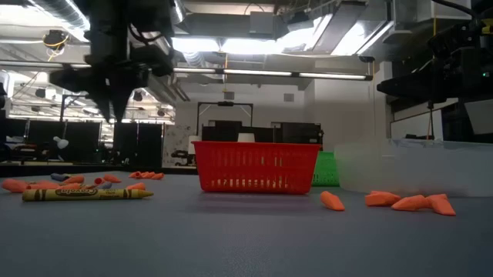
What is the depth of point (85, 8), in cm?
41.9
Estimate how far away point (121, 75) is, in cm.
37.7
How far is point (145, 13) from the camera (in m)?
0.406
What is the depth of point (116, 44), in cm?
39.0
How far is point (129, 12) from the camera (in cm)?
41.1
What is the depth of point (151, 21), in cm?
41.4
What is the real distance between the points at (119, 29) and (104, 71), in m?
0.073
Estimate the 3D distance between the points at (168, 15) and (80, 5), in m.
0.145
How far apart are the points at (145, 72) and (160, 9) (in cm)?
11.4
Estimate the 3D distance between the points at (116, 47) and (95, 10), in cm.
6.8
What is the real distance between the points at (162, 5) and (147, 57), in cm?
11.0
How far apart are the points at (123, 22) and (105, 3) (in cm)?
3.6
